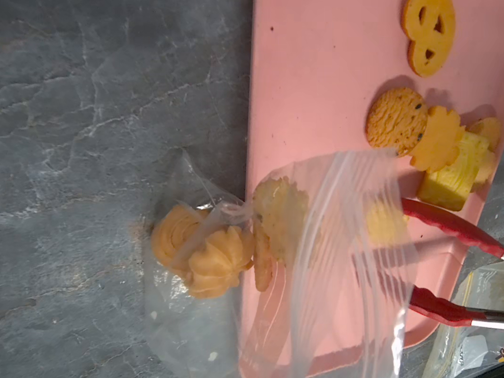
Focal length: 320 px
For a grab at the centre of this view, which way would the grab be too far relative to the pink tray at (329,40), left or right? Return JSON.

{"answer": "left"}

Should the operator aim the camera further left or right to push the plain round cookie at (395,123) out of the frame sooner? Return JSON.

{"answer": "left"}

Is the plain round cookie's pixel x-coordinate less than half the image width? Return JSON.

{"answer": "no"}

